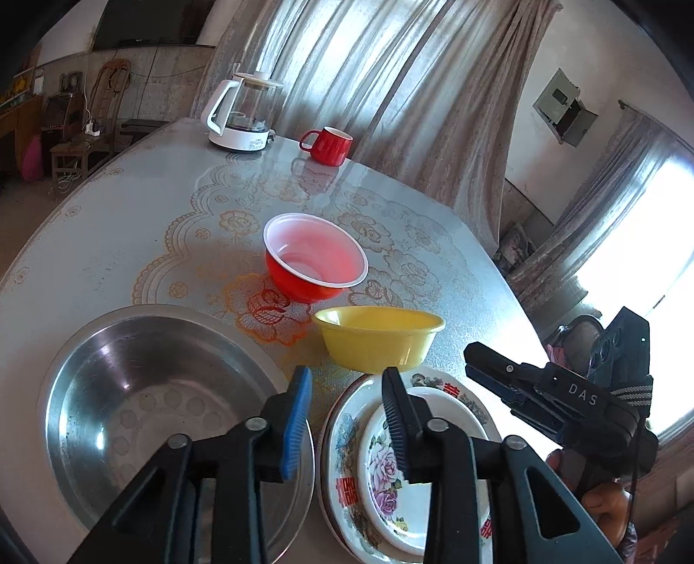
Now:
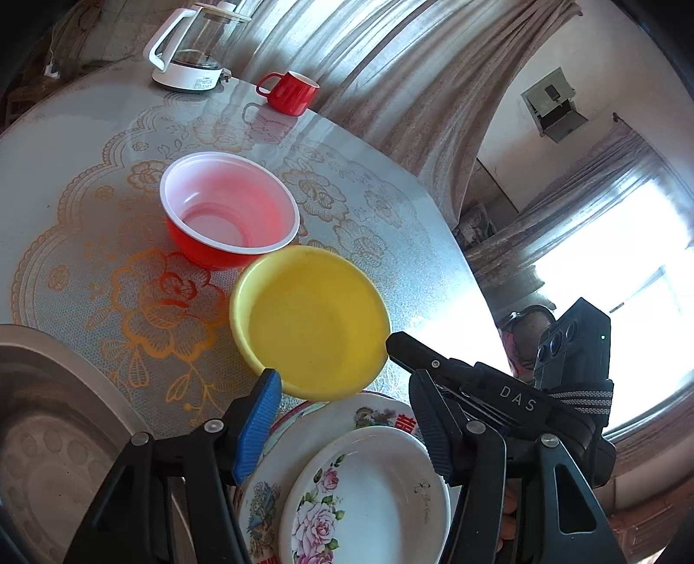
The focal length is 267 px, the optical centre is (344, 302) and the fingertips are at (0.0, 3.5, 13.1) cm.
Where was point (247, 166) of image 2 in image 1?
[320, 223]
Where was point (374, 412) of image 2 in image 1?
[425, 379]
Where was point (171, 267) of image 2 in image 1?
[268, 285]
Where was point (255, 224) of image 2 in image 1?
[331, 266]
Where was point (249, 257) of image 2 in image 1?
[329, 289]
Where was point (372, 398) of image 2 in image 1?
[424, 368]
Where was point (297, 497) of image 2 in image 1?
[369, 438]
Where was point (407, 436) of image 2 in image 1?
[453, 399]
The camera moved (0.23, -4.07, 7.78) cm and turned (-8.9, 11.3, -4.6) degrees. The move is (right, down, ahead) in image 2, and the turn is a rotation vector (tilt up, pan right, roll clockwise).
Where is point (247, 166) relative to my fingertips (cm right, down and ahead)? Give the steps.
Same point in image 1: (320, 223)
Lens distortion: too large to triangulate
Depth ≈ 20.5 cm
Right of the camera ≈ -8.7 cm
Down from the camera ≈ -12.1 cm
From the fingertips = (right, down, depth) − fingertips = (-8.7, -12.1, 20.5) − (0.0, 3.5, 13.1) = (-8.7, -15.6, 7.4) cm
Between the fingers? no
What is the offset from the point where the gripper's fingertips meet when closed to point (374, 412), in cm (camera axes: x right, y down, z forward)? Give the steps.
Same point in image 1: (425, 379)
Lens distortion: small
Without the rotation = (425, 379) rotated by (8.9, -11.3, 4.6) degrees = (364, 337)
Shift in y = 337 − 412 = -75 px
Pixels from centre = 337 − 302 = 35 px
Depth = (focal length × move down − pixels from centre × move ahead) / shift = (267 × (-4.07) − 35 × 7.78) / (-75) = (-1086.69 − 272.3) / (-75) = -1358.99 / (-75) = 18.1 cm
Right of the camera ≈ 2.1 cm
Down from the camera ≈ 8.0 cm
From the fingertips = (right, down, depth) − fingertips = (2.1, 8.0, 18.1) − (0.0, 3.5, 13.1) = (2.1, 4.5, 5.0) cm
Between the fingers? no
